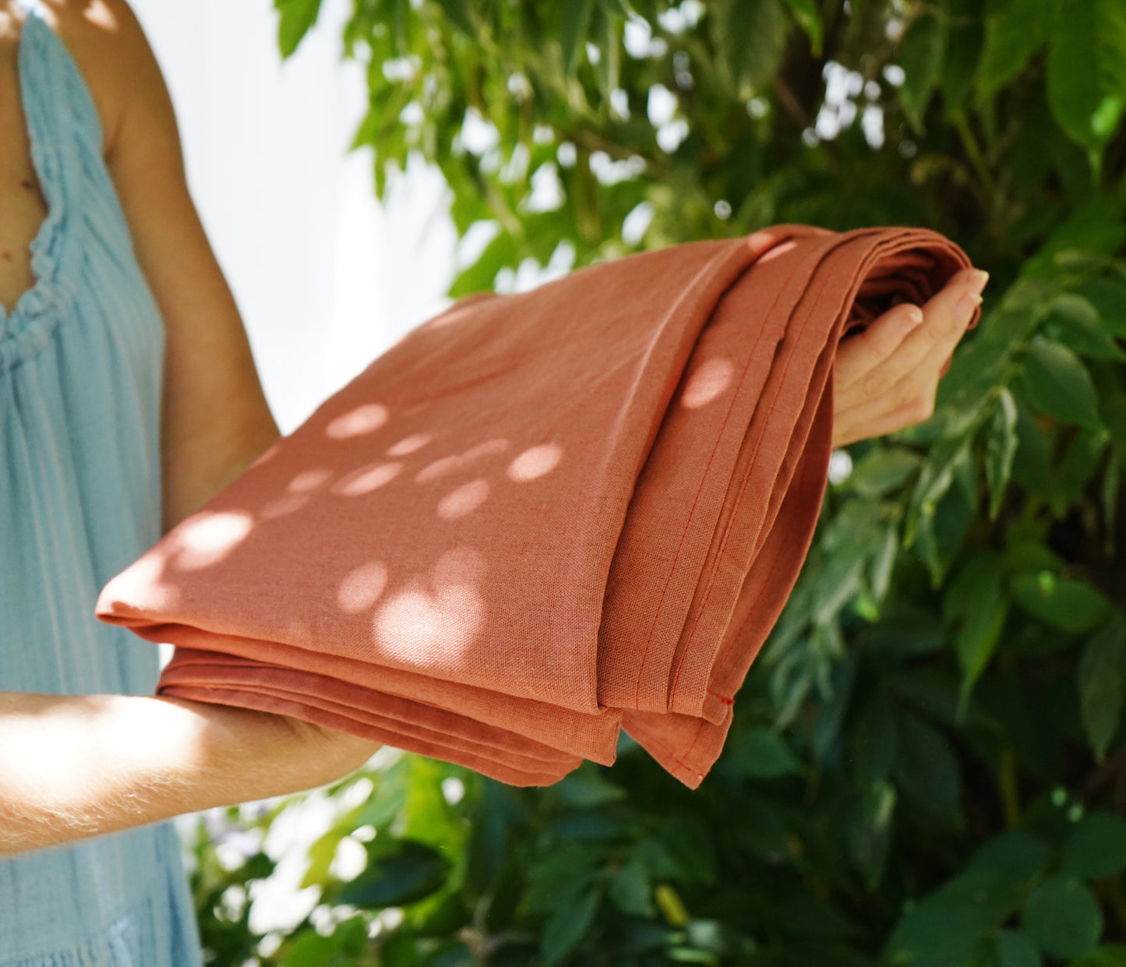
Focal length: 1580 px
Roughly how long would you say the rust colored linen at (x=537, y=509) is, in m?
approx. 0.450 m

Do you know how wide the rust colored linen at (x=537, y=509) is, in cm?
approx. 26.3 cm

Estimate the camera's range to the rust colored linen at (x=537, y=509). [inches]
approx. 29.7 in

